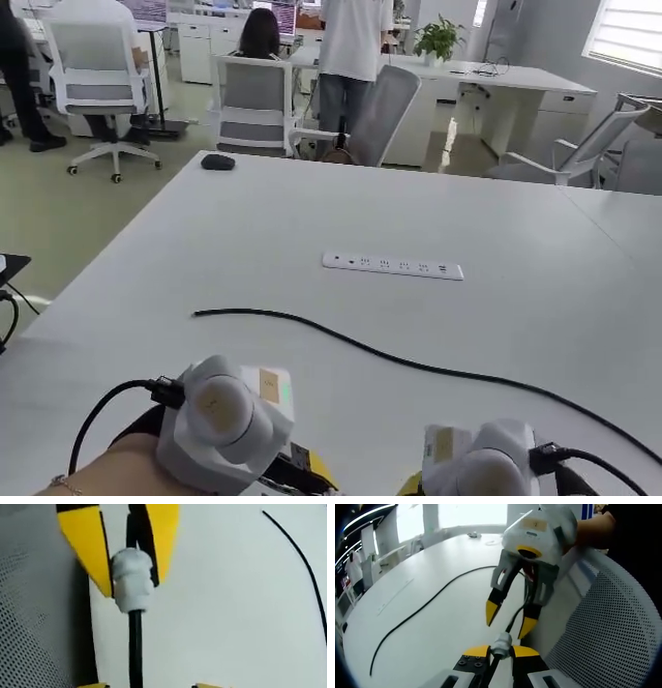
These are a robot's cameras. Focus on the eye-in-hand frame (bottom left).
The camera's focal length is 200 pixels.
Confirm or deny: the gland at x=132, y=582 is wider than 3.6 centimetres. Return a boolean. false
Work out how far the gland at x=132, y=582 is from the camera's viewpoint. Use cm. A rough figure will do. about 11 centimetres
